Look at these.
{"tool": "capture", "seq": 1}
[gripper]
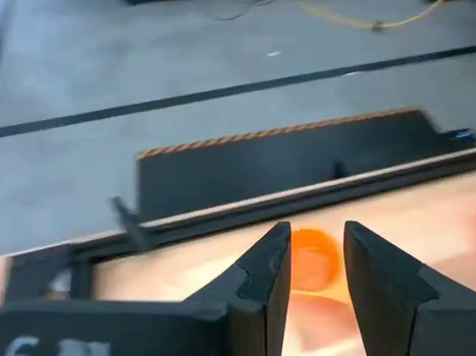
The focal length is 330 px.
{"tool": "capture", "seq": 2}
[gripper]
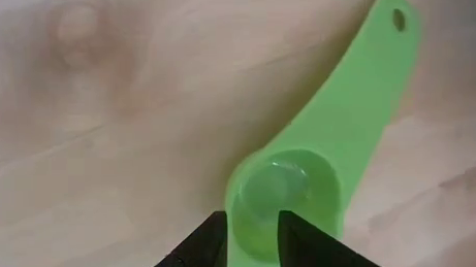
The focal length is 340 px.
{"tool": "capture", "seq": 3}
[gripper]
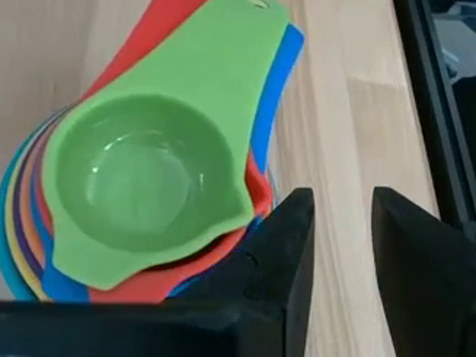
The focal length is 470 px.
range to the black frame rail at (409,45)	326 millimetres
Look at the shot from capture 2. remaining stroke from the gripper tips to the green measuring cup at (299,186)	44 millimetres
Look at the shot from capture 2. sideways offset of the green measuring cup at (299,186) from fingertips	right 26 millimetres
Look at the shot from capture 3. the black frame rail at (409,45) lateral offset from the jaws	right 67 millimetres
